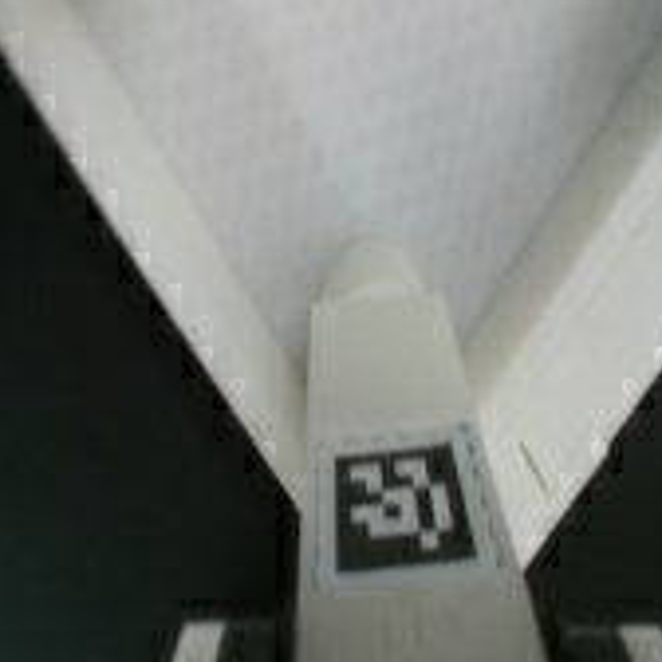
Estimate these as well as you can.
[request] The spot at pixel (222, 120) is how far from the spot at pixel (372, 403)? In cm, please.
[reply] 8 cm
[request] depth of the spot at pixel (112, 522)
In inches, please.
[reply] 7 in
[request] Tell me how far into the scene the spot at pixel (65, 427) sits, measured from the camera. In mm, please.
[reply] 183 mm
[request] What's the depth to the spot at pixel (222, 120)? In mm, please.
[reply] 163 mm
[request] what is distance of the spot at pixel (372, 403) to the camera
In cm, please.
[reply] 10 cm
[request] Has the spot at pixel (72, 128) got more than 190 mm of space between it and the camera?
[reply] no
